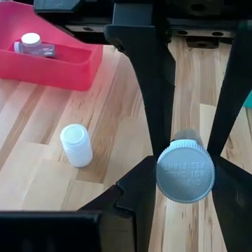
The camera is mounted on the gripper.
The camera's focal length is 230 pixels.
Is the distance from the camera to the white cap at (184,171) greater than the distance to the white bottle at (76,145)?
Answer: No.
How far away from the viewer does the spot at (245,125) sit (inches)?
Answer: Measured from the camera, the spot at (245,125) is 14.8 in away.
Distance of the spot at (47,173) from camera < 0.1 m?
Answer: No.
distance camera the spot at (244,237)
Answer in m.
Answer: From the lens, the spot at (244,237) is about 0.065 m away.
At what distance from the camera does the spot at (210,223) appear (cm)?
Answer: From where the picture was taken, the spot at (210,223) is about 28.6 cm away.
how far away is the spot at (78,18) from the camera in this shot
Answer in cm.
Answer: The estimated depth of the spot at (78,18) from the camera is 11.9 cm.
